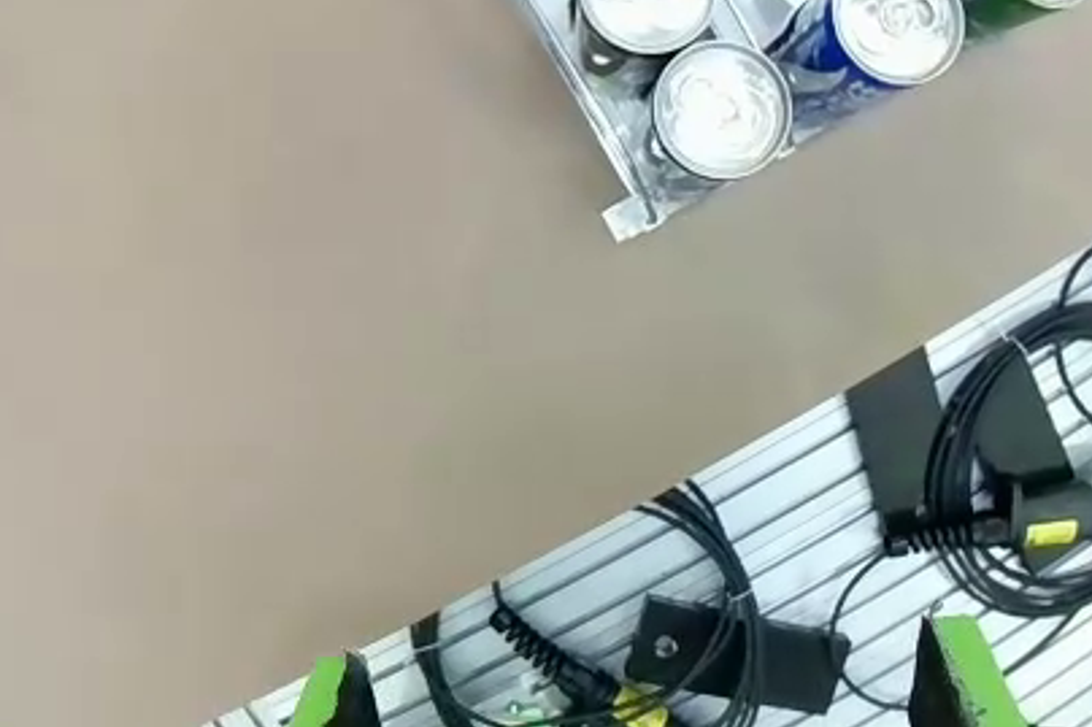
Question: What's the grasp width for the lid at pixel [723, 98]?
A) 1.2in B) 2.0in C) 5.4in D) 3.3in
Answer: B

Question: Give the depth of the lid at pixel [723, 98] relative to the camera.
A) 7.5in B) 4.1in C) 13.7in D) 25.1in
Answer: C

